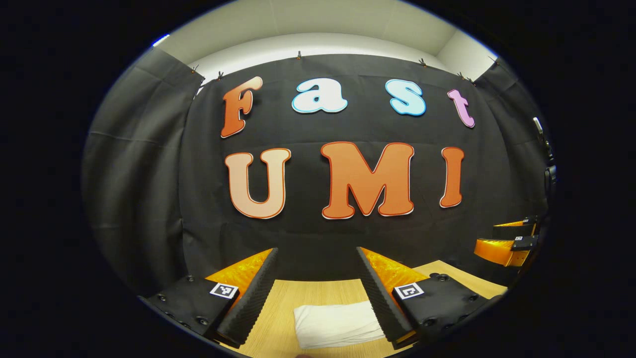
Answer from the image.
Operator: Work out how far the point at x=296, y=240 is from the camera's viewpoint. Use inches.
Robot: 23.6 in.
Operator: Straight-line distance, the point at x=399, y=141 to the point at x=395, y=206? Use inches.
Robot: 10.8 in.
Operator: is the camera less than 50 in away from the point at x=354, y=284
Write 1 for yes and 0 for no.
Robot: 1
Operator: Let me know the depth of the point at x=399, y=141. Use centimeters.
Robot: 51.7 cm.
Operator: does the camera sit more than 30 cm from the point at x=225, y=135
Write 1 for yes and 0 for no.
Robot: 1
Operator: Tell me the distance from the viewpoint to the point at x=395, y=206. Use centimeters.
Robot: 51.6 cm.
